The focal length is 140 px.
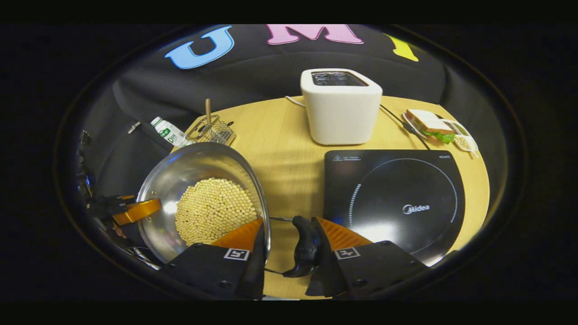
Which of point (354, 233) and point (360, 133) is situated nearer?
point (354, 233)

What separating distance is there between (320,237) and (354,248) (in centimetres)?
3.6

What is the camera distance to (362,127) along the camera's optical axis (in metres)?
0.199

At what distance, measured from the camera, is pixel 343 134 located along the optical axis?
0.232m

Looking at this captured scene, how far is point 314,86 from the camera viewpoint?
0.494 feet

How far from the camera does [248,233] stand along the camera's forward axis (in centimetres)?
10.2

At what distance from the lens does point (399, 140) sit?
0.229 meters

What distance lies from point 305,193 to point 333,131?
140mm

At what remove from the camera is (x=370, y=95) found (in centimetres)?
12.9

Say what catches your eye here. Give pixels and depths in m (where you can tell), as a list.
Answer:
- sandwich (431, 126)
- pot (189, 166): 0.187 m
- black induction cooktop (393, 198)
- white toaster (341, 106): 0.167 m

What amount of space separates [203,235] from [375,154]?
1.018 feet

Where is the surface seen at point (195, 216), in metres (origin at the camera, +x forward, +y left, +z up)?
(0.173, 0.157, -0.082)

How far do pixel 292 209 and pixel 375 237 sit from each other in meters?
0.151

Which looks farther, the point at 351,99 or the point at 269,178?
the point at 269,178

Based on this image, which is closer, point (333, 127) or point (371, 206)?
point (371, 206)

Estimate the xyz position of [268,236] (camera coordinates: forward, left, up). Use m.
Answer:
(0.105, 0.018, -0.062)

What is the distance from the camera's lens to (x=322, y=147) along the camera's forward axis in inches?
11.29

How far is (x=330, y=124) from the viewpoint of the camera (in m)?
0.217
